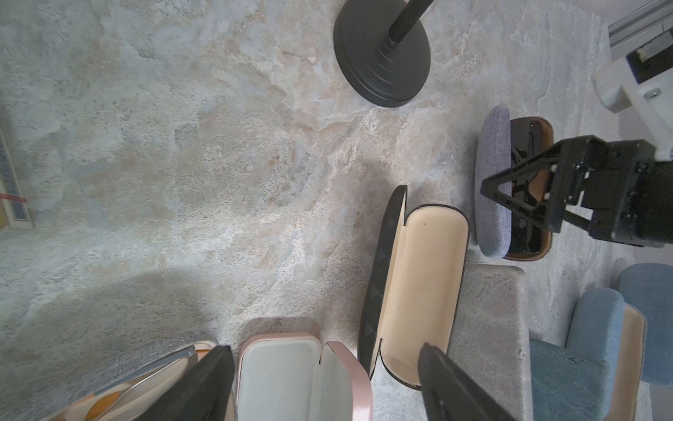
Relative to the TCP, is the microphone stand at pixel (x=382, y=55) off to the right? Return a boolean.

True

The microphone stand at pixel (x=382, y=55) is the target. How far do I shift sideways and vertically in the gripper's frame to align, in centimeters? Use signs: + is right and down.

(5.7, -12.1)

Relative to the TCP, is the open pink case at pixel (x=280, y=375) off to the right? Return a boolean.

False

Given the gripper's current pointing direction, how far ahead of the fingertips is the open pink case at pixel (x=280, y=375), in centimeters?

5.9

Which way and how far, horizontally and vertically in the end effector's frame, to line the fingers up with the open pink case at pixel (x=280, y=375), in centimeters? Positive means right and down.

(-3.9, 11.0)

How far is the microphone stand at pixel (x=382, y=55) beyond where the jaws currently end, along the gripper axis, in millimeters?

221

